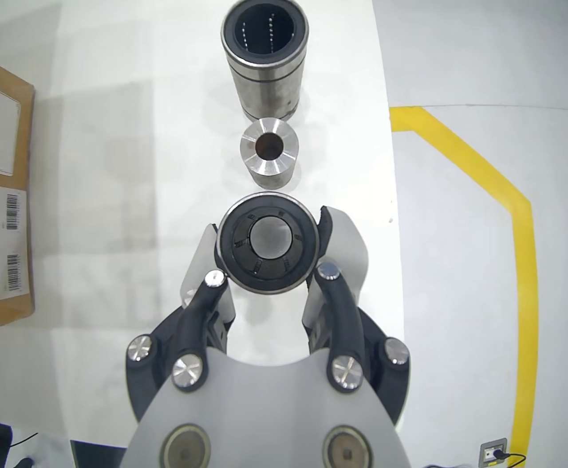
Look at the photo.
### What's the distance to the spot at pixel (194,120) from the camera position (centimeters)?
18.8 cm.

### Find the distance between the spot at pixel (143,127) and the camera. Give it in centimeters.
19.1 cm.

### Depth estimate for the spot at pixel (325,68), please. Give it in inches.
7.1 in.

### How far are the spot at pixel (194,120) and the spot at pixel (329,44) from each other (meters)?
0.142 m.

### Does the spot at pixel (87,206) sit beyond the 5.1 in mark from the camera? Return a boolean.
True

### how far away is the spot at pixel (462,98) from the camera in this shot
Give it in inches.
30.0 in.

